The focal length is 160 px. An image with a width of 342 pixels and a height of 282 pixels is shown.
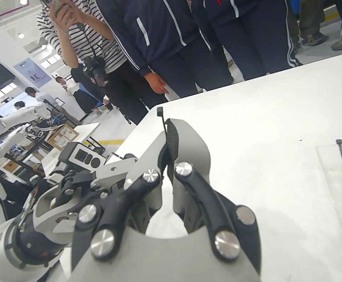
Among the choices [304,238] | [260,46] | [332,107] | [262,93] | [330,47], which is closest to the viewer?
[304,238]

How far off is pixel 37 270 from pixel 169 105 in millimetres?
530

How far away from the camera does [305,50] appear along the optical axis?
1302 millimetres

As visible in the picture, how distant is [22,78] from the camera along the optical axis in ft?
10.250

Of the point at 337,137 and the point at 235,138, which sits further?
the point at 235,138

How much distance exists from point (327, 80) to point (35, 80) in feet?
14.252

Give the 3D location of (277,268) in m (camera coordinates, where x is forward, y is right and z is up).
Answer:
(0.172, 0.112, -0.133)

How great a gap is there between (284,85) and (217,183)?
0.867 feet

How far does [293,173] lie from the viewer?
21.6cm

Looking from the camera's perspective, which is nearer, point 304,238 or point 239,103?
point 304,238

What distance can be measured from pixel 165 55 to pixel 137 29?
169 mm

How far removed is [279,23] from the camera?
577mm

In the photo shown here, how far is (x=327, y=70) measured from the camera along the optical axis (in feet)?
0.929

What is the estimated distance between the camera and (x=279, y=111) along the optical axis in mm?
293

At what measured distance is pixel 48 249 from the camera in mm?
204

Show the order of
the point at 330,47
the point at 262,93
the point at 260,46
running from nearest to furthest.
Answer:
the point at 262,93
the point at 260,46
the point at 330,47

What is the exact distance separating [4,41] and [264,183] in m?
4.566

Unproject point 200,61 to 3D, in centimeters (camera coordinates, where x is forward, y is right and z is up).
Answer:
(82.2, 16.4, 43.2)

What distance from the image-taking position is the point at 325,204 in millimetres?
176

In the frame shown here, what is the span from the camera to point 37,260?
207 mm

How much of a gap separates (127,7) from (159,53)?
22.9 cm

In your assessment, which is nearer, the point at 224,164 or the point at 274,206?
the point at 274,206

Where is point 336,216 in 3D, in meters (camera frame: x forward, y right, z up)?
(0.166, 0.176, -0.079)
